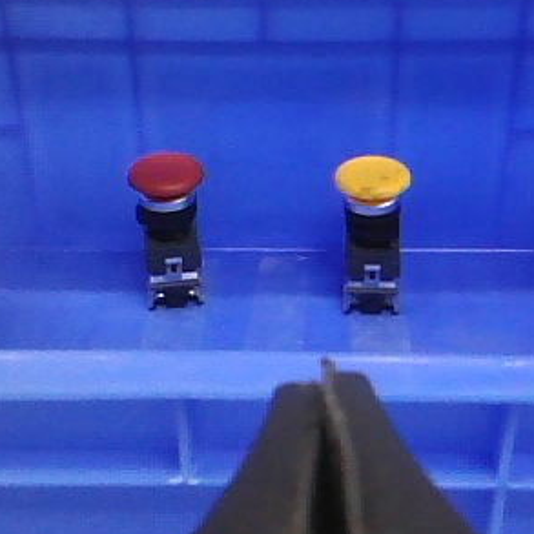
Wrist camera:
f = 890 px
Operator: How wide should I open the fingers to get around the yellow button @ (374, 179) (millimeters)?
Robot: About 37 millimeters, judging by the image.
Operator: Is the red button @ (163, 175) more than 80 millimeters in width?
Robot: No
